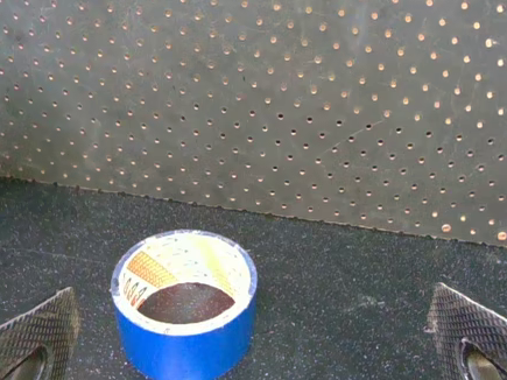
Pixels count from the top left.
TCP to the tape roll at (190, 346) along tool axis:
7 cm
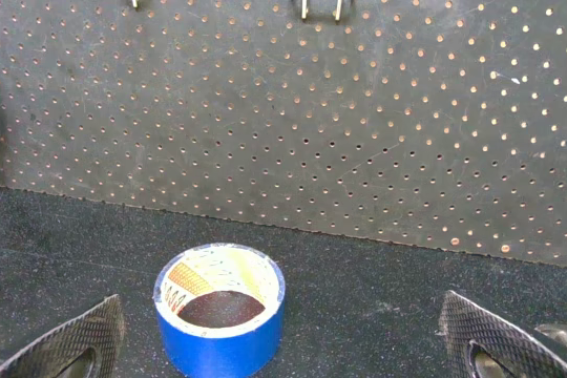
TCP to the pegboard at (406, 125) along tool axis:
24 cm
